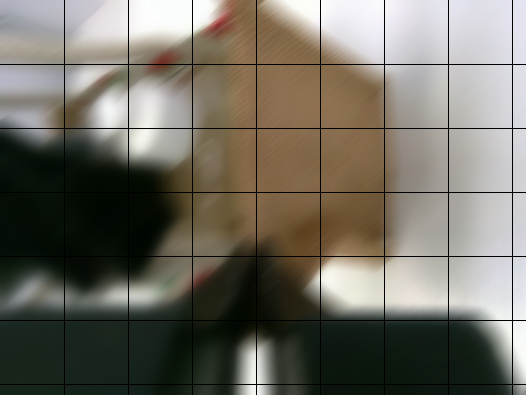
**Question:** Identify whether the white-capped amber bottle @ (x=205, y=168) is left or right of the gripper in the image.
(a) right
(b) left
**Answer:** (b) left

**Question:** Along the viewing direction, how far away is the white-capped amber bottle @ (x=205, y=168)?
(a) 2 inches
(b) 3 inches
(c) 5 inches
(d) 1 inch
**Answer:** (c) 5 inches

